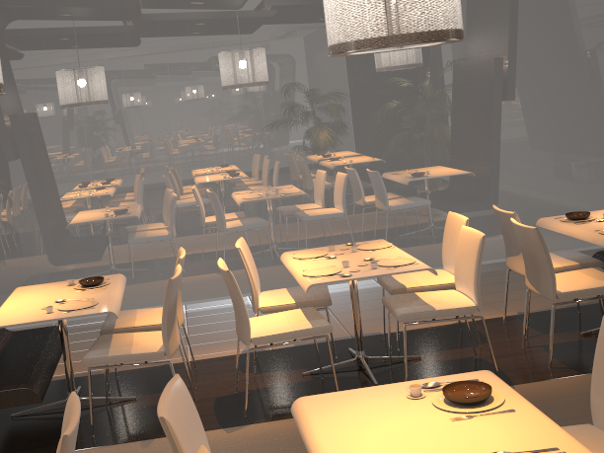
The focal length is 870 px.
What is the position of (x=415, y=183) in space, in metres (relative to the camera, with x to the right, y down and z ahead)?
(1.03, -0.40, 8.10)

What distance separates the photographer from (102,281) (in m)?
5.76

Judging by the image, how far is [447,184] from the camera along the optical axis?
8.15m

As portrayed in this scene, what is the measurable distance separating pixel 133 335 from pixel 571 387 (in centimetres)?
260

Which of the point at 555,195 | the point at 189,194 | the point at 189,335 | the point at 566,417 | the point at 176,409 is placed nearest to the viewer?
the point at 176,409

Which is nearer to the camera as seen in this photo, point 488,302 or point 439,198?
point 488,302

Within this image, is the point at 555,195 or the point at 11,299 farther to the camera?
the point at 555,195

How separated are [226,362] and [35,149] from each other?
275 cm

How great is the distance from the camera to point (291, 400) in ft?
17.6

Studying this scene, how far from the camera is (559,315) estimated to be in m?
6.59

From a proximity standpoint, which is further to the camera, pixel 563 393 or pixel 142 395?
pixel 142 395

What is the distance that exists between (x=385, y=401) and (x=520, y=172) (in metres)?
5.49

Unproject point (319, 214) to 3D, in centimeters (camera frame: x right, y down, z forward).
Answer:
(15, -11, 800)

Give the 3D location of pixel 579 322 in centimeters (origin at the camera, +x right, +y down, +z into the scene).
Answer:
(196, 67, 637)

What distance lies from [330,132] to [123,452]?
3.93m

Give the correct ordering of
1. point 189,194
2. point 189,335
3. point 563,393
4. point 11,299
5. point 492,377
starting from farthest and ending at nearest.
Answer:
point 189,194 → point 189,335 → point 11,299 → point 563,393 → point 492,377

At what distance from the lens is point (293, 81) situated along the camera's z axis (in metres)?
7.80

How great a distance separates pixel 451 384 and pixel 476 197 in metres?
5.24

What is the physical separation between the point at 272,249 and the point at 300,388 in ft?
8.39

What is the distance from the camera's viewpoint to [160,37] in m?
7.56

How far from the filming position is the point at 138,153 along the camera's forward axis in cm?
766

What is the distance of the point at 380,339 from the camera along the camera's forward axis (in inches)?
253

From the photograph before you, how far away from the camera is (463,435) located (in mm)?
2797
